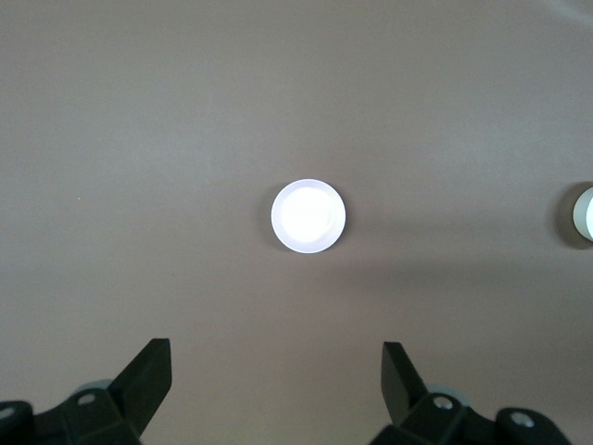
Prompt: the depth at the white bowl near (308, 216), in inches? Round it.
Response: Roughly 24 in.

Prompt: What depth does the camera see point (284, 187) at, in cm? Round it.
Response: Approximately 60 cm.

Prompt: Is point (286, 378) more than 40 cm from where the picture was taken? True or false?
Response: true

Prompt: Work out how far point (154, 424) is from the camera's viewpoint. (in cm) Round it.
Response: Somewhere near 66 cm.

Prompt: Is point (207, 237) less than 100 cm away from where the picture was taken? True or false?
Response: true

